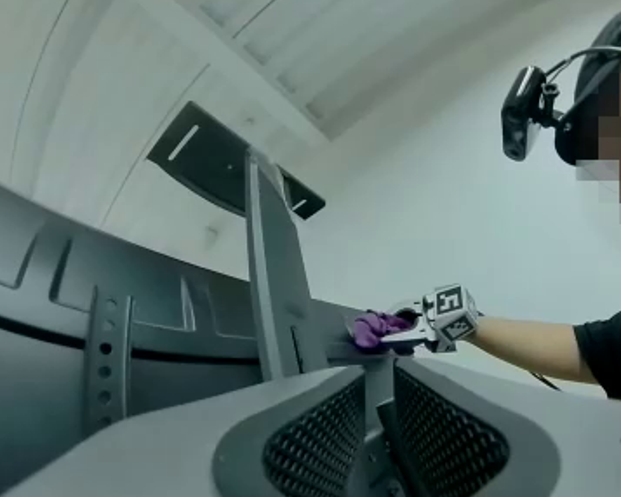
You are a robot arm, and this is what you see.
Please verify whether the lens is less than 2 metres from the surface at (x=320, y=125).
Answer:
yes
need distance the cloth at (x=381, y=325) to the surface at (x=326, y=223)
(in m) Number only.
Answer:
1.07
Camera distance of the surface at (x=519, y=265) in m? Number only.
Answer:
0.80
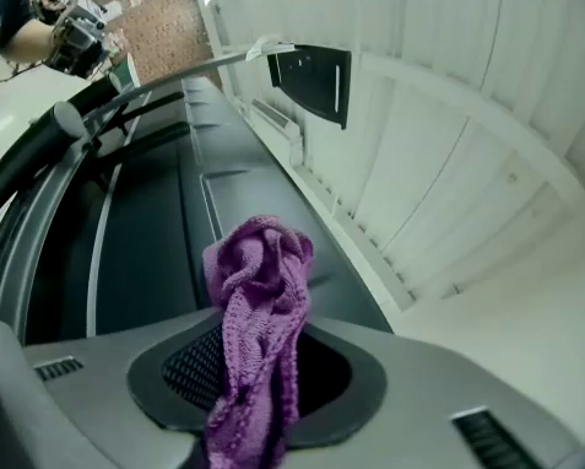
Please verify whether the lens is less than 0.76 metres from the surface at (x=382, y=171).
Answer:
no
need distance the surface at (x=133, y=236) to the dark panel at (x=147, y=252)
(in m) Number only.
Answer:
0.03
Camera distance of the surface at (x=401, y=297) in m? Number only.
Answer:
1.75
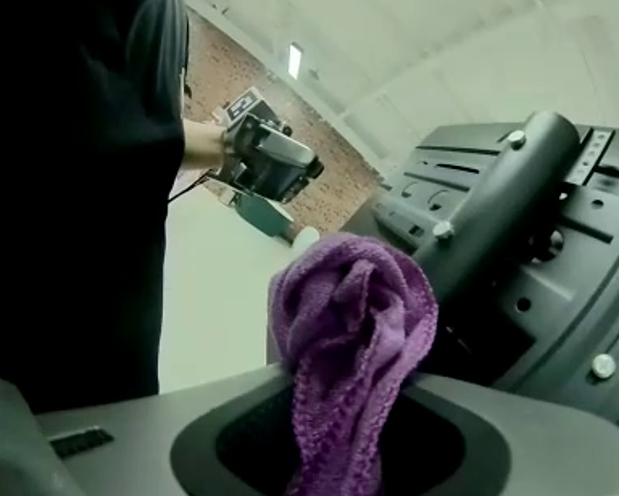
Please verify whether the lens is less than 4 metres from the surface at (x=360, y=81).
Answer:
yes
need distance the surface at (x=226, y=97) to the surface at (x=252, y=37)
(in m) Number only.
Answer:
1.12
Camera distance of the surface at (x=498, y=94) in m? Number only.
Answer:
1.35
